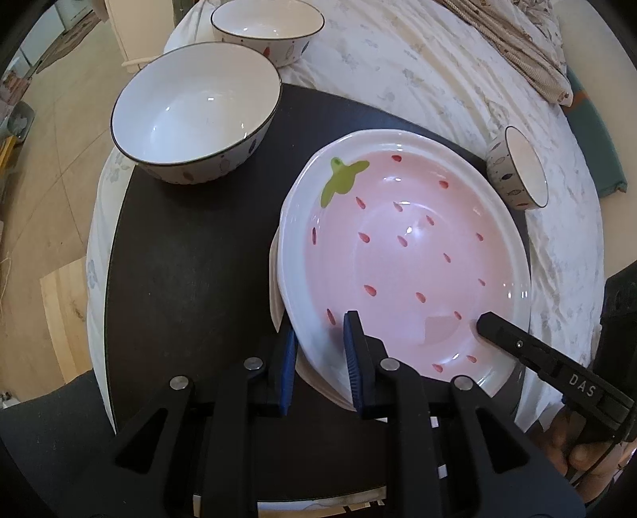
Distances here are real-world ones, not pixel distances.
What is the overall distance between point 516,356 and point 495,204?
124mm

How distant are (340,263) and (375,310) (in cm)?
3.8

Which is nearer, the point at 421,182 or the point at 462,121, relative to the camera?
the point at 421,182

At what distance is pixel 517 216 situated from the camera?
0.273 metres

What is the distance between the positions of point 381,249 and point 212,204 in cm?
12.5

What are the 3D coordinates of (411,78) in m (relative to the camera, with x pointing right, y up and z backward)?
(0.125, 0.242, -0.253)

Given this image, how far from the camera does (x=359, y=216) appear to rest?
157 millimetres

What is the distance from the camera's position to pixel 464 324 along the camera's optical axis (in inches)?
6.27

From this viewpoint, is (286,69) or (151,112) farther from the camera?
(286,69)

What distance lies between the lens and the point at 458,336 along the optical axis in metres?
0.156

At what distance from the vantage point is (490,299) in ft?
0.537

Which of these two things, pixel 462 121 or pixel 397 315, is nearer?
pixel 397 315

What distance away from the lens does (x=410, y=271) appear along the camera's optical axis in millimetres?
163

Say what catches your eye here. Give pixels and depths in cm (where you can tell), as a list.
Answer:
- large bowl [195, 116]: 15.0 cm
- small bowl [517, 167]
- white floral bedding [438, 80]: 27.4 cm
- dark round tabletop [191, 279]: 15.4 cm
- white plate [278, 314]
- pink strawberry plate [402, 259]: 16.4 cm

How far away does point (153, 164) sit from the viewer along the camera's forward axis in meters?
0.100

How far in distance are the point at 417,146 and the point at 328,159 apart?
0.075 metres

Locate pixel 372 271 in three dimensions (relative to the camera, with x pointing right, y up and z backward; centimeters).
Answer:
(3.3, -1.0, -15.5)

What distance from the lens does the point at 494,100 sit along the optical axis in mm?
307
